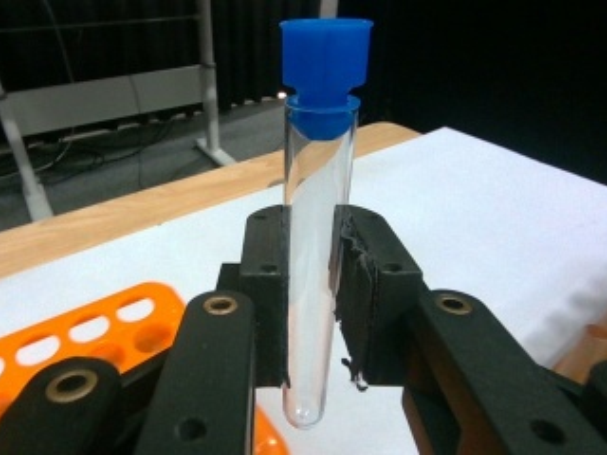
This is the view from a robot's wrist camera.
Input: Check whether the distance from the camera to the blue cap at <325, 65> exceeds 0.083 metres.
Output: No.
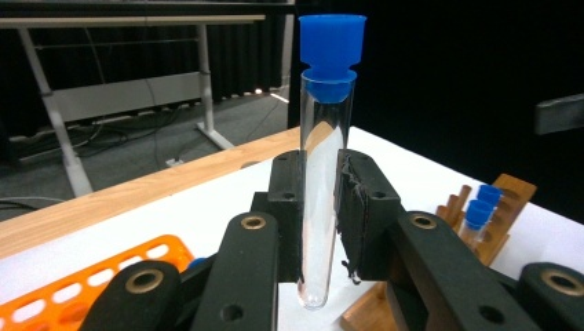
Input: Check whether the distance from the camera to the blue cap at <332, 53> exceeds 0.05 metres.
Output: Yes.
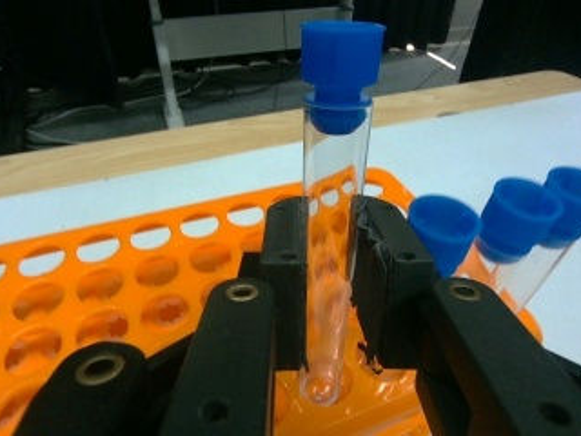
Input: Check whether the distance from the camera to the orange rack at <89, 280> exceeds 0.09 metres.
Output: Yes.
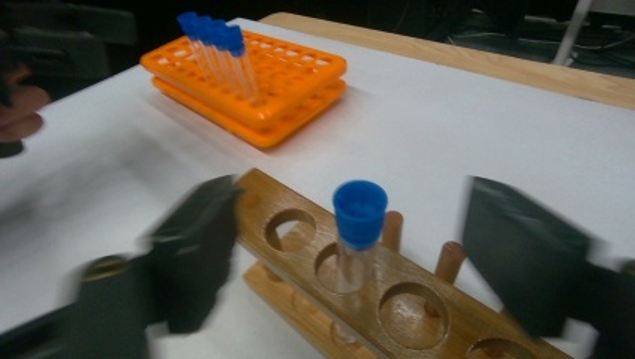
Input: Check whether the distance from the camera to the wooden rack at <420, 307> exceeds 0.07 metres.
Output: Yes.
